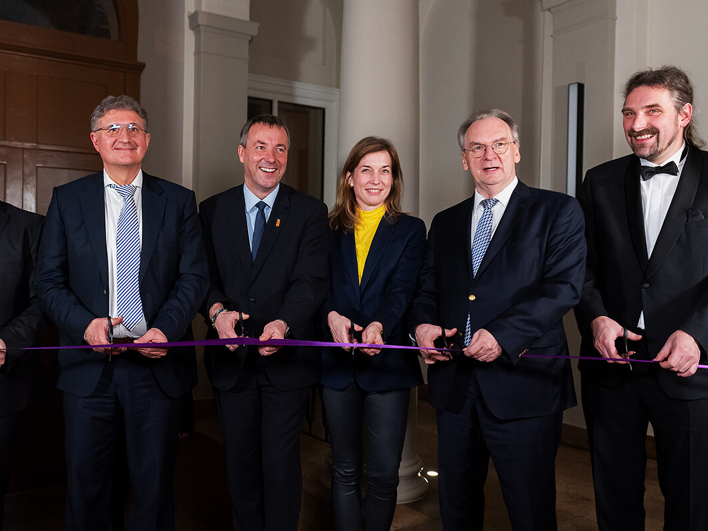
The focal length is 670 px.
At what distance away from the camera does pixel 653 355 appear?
2312 millimetres

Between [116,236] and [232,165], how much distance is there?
2.71m

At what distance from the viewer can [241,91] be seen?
5186 mm

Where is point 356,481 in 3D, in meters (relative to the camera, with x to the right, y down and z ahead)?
(0.01, 0.82, 2.58)

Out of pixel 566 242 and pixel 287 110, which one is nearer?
pixel 566 242

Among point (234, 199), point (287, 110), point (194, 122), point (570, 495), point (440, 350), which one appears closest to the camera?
point (440, 350)

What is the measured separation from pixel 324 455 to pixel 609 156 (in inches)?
107

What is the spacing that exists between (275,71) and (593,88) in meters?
2.97

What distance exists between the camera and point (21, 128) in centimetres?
469

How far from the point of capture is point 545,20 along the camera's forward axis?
17.0 feet

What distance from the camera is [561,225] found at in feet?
7.80

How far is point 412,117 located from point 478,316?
160 cm

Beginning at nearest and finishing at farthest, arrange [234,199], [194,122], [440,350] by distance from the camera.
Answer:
[440,350]
[234,199]
[194,122]

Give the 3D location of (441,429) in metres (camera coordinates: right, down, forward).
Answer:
(0.31, 0.59, 2.47)

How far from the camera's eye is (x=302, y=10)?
654 centimetres

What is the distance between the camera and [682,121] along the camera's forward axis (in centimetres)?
239

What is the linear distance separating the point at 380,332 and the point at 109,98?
138cm

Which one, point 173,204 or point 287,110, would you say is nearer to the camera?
point 173,204

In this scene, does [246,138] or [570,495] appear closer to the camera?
[246,138]

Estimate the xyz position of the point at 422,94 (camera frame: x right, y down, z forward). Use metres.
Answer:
(0.68, -1.70, 6.80)

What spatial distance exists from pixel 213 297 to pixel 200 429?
2.01 m

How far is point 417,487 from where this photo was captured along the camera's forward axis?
360 centimetres

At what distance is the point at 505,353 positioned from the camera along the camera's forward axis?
2.31 metres
